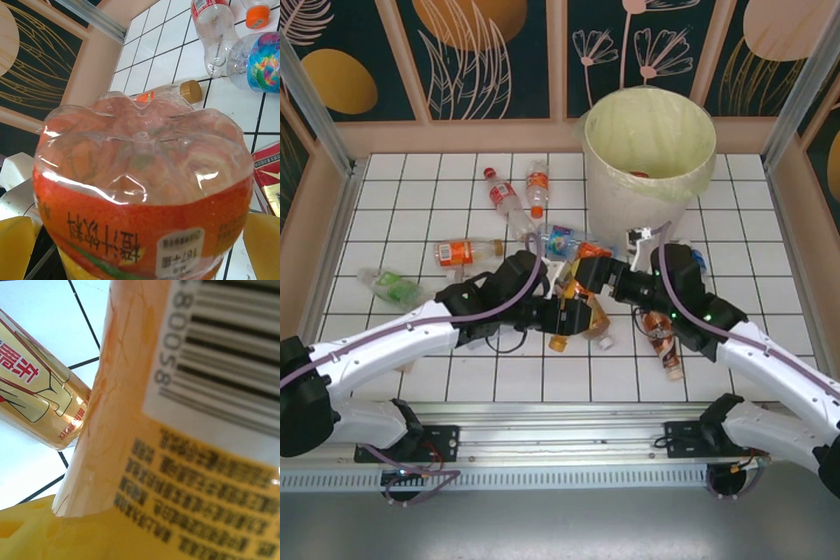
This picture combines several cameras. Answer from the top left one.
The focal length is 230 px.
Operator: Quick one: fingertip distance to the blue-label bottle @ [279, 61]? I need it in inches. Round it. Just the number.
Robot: 10
